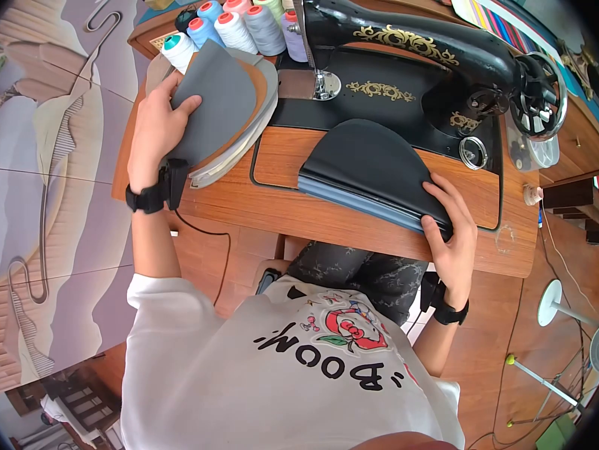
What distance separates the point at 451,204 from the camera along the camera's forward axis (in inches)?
9.93

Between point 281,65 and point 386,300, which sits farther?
point 386,300

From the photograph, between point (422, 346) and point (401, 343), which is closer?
point (422, 346)

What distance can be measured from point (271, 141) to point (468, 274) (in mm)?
350

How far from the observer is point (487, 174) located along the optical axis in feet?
0.936

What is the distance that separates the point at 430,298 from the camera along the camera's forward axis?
31.0 centimetres

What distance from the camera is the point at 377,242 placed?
0.315m

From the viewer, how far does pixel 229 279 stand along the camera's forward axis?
113.6cm

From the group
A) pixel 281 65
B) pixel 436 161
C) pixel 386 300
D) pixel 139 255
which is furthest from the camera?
pixel 386 300

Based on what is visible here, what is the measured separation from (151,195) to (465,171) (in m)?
0.446

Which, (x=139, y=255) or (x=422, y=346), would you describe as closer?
(x=139, y=255)

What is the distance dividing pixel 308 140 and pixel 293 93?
0.092m

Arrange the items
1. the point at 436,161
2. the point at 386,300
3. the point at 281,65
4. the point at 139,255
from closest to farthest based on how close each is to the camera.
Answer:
the point at 139,255
the point at 436,161
the point at 281,65
the point at 386,300

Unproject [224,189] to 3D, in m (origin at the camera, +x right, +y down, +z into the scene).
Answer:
(-0.120, -0.058, 0.353)

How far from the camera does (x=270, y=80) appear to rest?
308 mm

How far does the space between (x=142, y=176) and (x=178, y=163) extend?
0.202ft

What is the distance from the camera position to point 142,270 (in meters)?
0.265

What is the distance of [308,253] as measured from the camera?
541mm

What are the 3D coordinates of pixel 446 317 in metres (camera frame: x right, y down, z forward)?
(0.217, 0.133, 0.267)

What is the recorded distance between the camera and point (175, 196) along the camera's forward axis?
0.283 meters

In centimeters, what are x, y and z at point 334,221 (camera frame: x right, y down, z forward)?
(5.0, -0.5, 32.8)

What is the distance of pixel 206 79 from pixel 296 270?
43.2 centimetres

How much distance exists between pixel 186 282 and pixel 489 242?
48.4 centimetres
